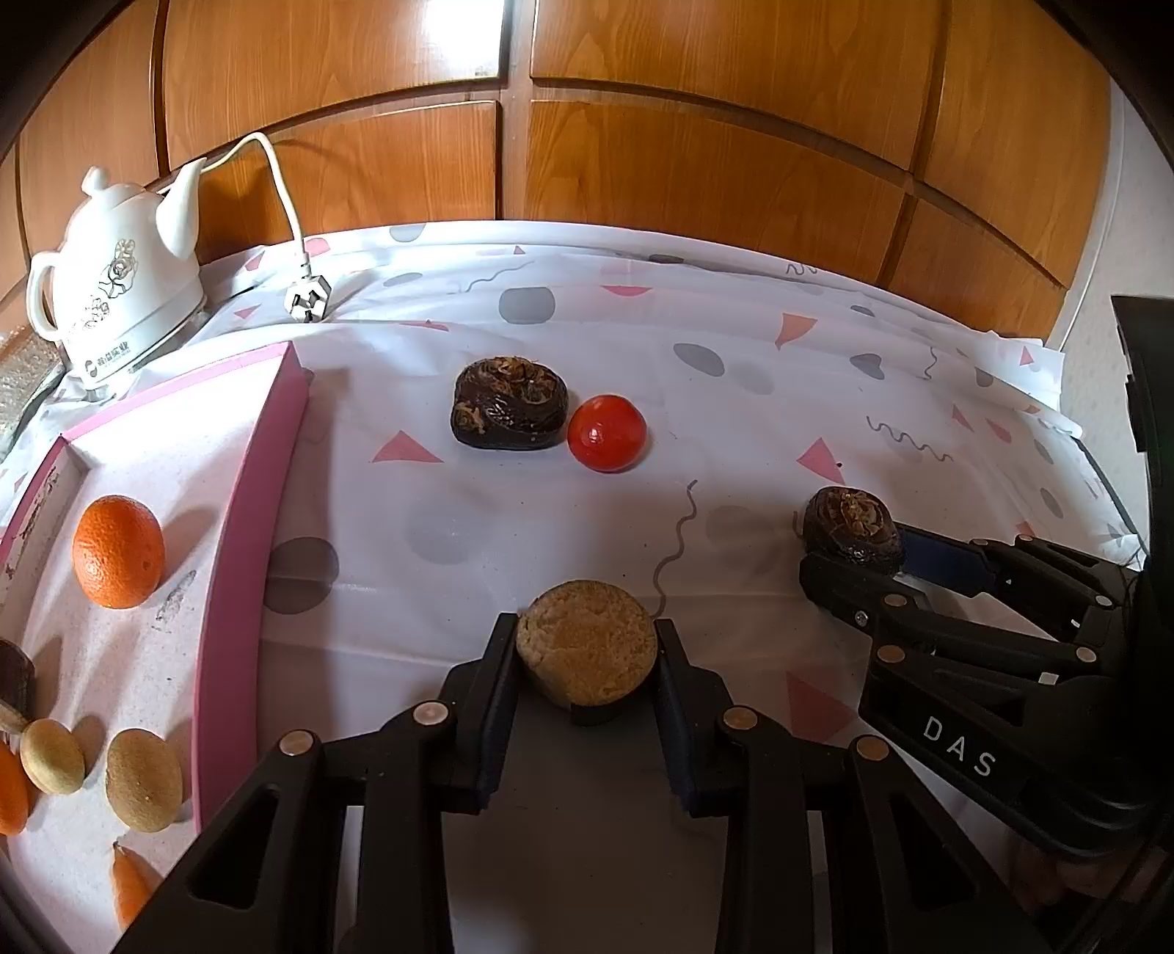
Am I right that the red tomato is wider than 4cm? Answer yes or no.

No

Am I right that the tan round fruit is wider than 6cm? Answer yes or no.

No

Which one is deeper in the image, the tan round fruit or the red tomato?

The red tomato

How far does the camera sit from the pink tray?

10.4cm

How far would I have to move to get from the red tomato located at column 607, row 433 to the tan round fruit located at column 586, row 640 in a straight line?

8.1cm

